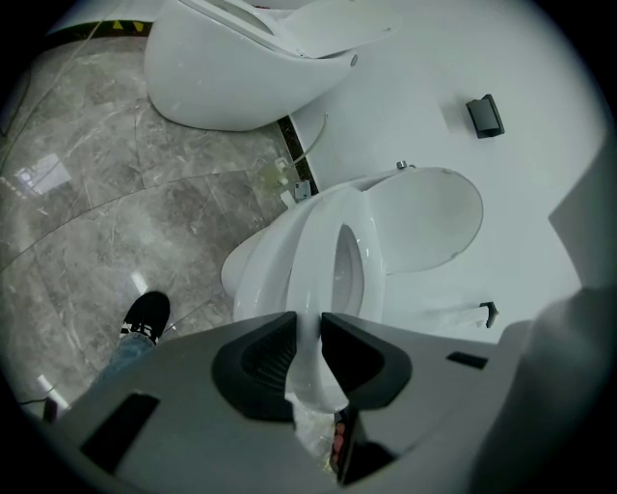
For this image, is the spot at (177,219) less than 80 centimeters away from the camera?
yes
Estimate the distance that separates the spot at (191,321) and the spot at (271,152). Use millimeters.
845
